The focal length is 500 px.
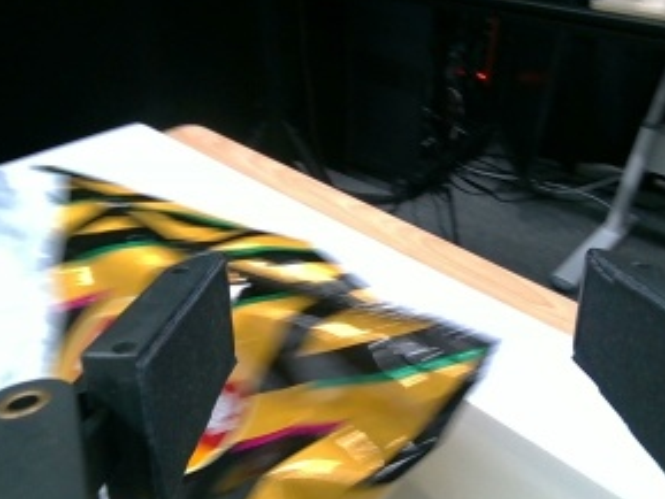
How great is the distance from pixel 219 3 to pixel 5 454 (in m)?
1.588

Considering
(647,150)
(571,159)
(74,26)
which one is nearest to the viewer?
(74,26)

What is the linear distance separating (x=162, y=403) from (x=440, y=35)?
1692 millimetres

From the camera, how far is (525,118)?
166.5 cm

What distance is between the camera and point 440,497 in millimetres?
273

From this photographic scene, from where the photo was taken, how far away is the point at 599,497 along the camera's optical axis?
0.271 m

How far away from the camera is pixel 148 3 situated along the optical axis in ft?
4.325

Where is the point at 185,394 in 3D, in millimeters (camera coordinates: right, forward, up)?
(-23, 79, -22)

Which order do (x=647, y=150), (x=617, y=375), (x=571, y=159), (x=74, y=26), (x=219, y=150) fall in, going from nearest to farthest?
1. (x=617, y=375)
2. (x=219, y=150)
3. (x=74, y=26)
4. (x=647, y=150)
5. (x=571, y=159)

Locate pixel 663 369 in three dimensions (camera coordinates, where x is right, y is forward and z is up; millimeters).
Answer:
(50, 72, -18)

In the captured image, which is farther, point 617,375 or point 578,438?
point 578,438

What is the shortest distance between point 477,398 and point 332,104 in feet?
4.477

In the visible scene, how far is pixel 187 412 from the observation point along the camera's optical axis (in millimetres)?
80

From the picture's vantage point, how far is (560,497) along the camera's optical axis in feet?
0.892

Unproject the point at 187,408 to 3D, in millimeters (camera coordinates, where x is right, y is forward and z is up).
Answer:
(-23, 80, -25)

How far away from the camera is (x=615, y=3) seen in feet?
3.199

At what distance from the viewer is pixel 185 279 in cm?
8.8

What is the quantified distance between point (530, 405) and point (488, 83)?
1857 mm

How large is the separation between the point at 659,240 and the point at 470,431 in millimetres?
1613

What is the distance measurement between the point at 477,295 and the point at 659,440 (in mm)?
334

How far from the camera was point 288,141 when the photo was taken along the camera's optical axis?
1643 mm

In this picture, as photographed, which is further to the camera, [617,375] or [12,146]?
[12,146]

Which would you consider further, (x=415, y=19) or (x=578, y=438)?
(x=415, y=19)
